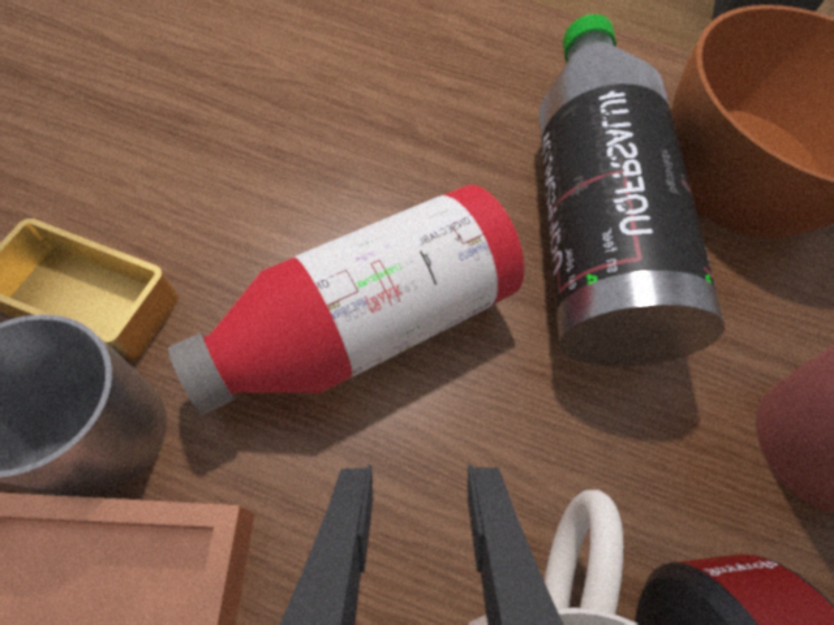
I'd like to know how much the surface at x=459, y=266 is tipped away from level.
Roughly 34 deg.

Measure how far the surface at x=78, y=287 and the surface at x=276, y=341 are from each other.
Roughly 123 millimetres.

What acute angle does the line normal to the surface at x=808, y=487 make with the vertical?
Roughly 81 deg.

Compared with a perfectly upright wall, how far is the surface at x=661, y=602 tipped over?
Roughly 0 deg.

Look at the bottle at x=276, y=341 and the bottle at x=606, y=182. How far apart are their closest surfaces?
Roughly 17 millimetres.

